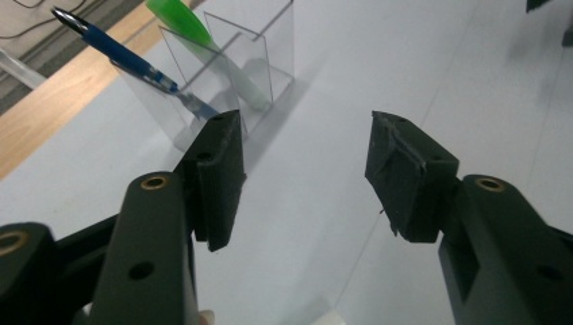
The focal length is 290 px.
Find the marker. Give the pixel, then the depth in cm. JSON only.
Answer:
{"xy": [196, 30], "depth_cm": 19.6}

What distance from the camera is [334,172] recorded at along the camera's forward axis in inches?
9.72

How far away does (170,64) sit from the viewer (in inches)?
8.41

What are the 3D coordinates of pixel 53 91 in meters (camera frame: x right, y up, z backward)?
(-0.268, 0.082, -0.335)

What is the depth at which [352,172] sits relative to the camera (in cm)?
24.6

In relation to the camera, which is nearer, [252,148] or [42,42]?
[252,148]

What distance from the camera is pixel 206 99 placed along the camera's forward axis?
0.188 m

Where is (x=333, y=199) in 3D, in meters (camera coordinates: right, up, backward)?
(0.037, -0.030, -0.235)

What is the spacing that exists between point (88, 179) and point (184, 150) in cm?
8.8

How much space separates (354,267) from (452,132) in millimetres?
150

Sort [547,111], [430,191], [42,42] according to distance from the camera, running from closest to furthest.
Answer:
[430,191] → [547,111] → [42,42]

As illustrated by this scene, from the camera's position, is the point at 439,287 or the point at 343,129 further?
the point at 343,129

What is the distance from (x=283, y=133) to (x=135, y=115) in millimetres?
147

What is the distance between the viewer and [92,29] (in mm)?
162

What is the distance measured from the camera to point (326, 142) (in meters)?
0.261

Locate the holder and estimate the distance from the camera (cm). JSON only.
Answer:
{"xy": [264, 61], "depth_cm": 22.7}

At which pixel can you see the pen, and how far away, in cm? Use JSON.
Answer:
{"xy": [120, 54], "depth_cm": 17.6}

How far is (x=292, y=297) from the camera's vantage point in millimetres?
203

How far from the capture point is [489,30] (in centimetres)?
31.7

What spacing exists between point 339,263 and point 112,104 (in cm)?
26.4
